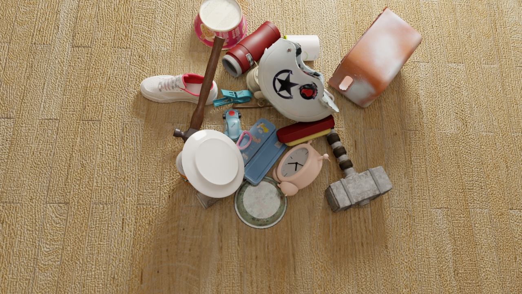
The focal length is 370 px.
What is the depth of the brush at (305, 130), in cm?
110.2
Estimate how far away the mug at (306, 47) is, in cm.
121.2
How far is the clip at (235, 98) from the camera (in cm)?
115.8
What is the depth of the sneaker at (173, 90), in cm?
112.8
